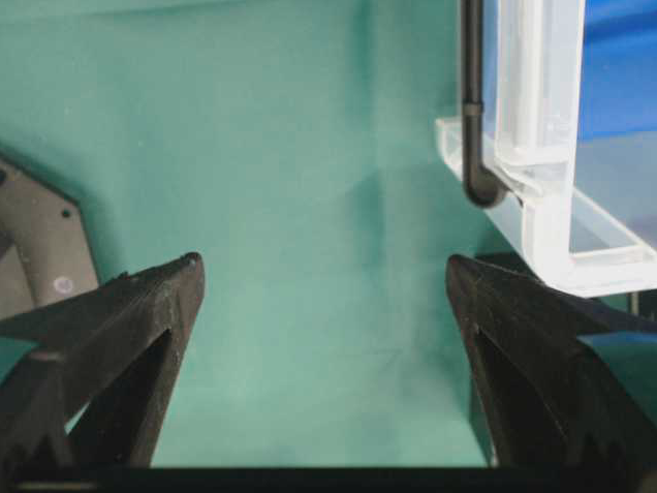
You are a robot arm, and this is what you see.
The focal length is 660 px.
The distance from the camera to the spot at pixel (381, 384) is 0.474 meters.
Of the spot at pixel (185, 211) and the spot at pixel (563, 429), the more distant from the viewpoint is the spot at pixel (185, 211).
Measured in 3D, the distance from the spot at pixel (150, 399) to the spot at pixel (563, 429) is 0.079 meters.
